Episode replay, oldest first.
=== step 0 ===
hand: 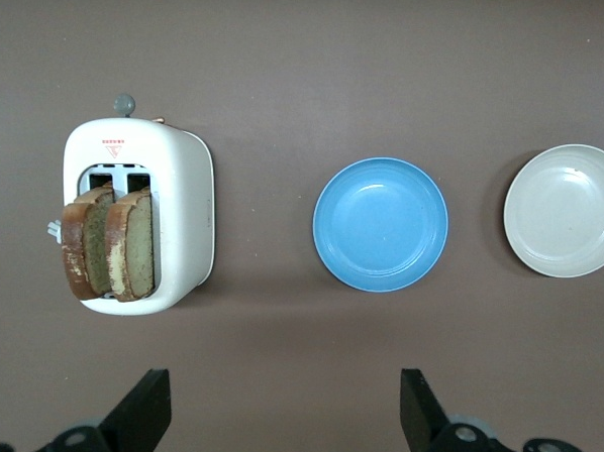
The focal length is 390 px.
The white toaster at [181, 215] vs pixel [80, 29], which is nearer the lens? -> The white toaster at [181, 215]
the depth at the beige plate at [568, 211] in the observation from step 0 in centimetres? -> 58.3 centimeters
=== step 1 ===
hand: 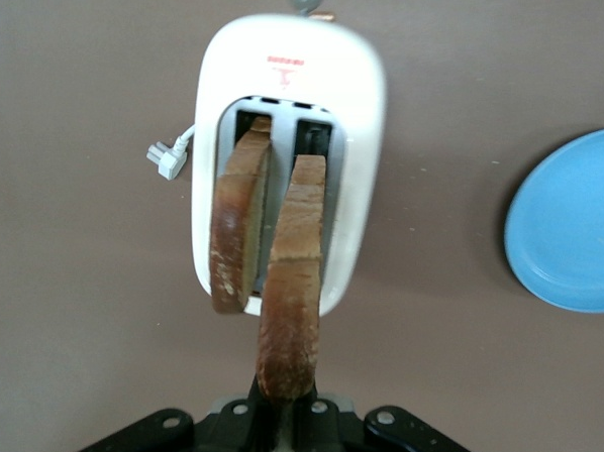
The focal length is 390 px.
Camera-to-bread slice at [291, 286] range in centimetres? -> 13.0 centimeters
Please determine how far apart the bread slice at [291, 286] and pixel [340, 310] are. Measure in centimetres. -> 37.6 centimeters
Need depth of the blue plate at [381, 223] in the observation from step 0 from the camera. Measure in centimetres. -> 59.0 centimeters
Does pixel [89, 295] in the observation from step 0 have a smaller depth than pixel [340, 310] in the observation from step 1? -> Yep
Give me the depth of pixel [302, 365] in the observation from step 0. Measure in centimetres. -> 62.1 centimeters
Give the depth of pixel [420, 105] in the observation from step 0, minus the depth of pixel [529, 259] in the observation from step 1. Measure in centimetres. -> 15.6 centimeters
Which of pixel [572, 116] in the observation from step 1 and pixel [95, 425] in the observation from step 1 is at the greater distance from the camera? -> Pixel [95, 425] in the observation from step 1
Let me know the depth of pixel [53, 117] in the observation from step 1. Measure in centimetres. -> 46.0 centimeters
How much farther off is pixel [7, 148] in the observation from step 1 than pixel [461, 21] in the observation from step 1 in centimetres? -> 12.3 centimeters
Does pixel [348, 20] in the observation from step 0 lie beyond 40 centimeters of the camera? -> Yep
